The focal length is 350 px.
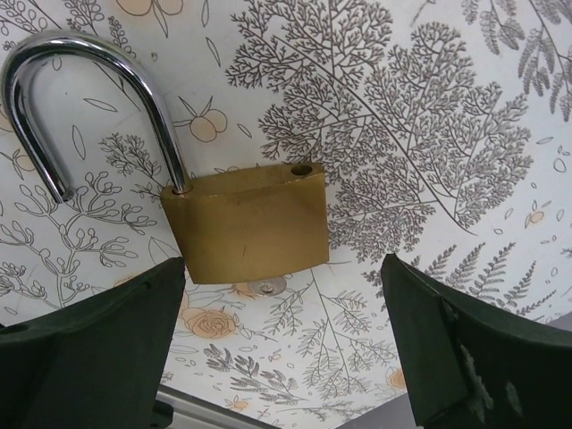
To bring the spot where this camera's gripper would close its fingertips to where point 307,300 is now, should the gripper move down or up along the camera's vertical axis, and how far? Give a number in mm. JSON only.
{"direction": "down", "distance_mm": 29}

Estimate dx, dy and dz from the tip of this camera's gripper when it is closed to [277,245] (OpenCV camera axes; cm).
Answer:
(-0.2, -0.7, 0.3)

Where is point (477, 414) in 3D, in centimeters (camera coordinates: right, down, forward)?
(4.2, 4.3, 7.5)

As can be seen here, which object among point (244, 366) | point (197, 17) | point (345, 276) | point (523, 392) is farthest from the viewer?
point (244, 366)

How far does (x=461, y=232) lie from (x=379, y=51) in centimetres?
11.1

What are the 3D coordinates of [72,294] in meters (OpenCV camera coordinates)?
(-0.110, 0.039, 0.179)

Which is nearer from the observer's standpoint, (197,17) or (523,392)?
(523,392)

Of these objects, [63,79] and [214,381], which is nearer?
[63,79]

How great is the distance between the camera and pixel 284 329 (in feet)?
0.72

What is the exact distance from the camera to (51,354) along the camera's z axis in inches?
2.56

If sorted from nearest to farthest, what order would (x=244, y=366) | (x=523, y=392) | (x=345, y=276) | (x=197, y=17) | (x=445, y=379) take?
(x=523, y=392) < (x=445, y=379) < (x=197, y=17) < (x=345, y=276) < (x=244, y=366)

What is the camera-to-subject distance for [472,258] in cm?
20.5

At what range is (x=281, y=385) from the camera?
263mm

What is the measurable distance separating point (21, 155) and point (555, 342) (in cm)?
17.1

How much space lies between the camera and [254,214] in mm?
142

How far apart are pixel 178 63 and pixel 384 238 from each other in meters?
0.13

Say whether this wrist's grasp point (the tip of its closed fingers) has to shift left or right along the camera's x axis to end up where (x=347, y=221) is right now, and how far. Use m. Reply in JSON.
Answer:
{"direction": "right", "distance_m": 0.031}

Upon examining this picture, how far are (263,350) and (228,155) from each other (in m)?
0.14

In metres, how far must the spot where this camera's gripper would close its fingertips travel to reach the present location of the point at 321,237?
0.02

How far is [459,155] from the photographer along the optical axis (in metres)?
0.16

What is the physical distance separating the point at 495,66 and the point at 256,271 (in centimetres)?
12.9

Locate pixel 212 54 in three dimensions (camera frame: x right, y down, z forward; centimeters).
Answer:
(-2.6, -5.7, 12.1)

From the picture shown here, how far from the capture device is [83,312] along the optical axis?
0.09m

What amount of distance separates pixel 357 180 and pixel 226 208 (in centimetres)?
6.2

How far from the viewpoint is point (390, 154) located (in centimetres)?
15.4

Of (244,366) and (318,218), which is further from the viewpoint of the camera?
(244,366)

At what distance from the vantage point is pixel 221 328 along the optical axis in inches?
8.33
